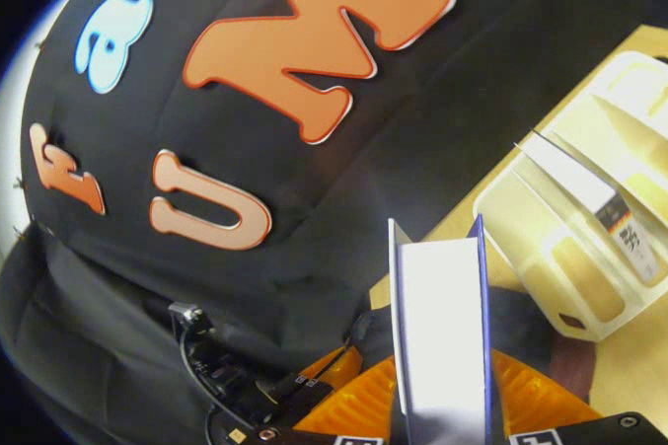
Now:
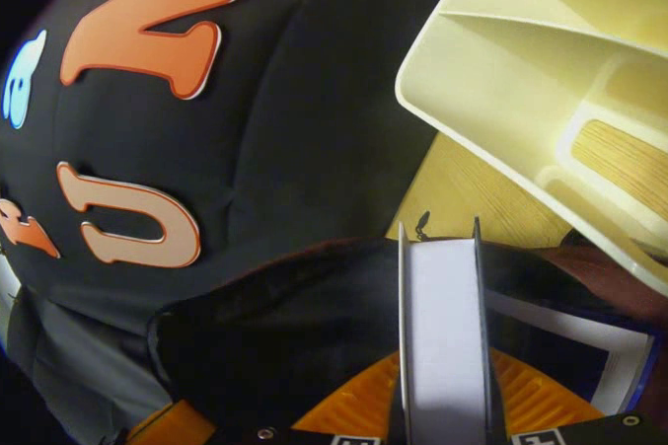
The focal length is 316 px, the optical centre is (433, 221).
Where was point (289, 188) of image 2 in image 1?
[355, 217]
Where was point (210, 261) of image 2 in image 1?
[266, 252]
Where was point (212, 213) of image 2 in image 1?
[288, 221]
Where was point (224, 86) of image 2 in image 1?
[340, 140]
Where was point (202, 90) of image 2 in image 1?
[324, 140]
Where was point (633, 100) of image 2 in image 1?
[594, 234]
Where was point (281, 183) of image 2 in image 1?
[351, 212]
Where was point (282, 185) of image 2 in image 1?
[351, 214]
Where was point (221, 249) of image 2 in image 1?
[276, 244]
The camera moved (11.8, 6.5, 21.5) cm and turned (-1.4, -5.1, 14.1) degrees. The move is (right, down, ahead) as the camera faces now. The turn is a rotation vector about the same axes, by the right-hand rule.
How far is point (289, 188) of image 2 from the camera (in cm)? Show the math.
In image 1: (355, 217)
Lens distortion: too large to triangulate
Depth by eye: about 45.3 cm
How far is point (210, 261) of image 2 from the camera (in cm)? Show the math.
In image 1: (266, 252)
Lens distortion: too large to triangulate
Depth by eye: about 48.0 cm
